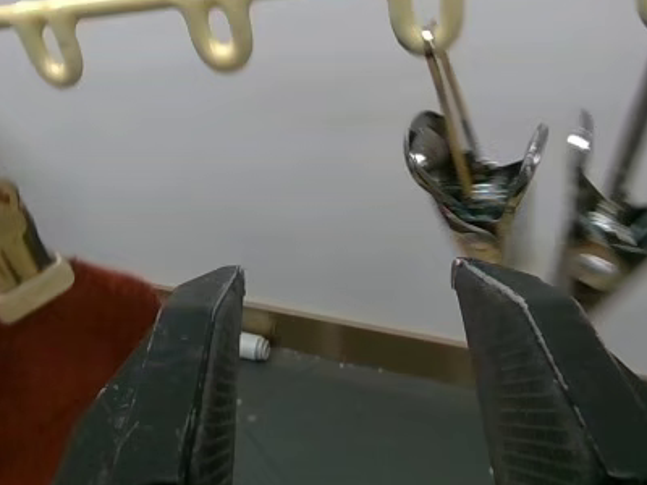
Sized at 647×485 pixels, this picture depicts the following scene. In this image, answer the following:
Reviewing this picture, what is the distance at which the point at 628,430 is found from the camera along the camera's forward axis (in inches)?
2.54

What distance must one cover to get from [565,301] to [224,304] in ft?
0.14

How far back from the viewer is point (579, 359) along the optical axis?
71 mm

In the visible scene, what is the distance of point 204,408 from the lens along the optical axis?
2.64 inches

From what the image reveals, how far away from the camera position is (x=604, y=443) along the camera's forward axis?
0.208 ft

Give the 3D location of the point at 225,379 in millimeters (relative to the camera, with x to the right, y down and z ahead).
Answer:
(-12, 17, 78)

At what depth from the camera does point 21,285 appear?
0.16m

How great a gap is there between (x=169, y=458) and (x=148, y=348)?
0.054 ft

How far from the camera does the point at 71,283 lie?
170mm

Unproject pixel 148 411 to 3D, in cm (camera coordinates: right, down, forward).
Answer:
(-1.9, 1.8, 6.6)

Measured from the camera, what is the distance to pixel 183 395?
6.7 centimetres

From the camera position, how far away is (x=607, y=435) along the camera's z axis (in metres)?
0.06

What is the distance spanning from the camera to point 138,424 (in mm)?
65

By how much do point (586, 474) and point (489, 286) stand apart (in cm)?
3.3

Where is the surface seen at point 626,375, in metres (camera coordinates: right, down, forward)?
(0.033, 0.014, 0.070)
